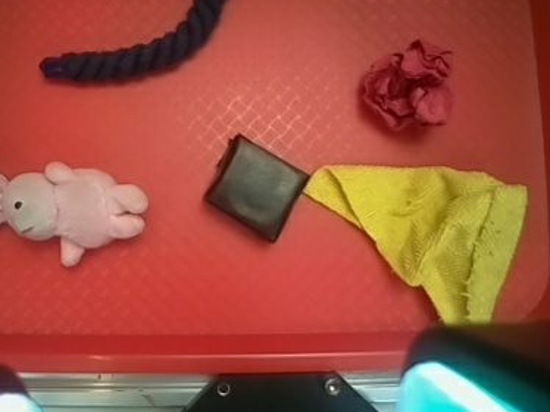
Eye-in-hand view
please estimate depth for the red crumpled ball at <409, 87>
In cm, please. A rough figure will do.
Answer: 25 centimeters
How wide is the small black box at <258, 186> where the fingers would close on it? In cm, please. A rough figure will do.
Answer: 4 centimeters
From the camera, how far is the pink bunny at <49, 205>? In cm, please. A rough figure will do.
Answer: 24 centimeters
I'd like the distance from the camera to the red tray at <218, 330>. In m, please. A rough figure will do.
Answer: 0.26 meters
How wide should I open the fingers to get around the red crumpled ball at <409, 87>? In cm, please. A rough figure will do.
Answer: 4 centimeters
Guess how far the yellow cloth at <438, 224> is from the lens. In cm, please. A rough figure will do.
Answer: 26 centimeters
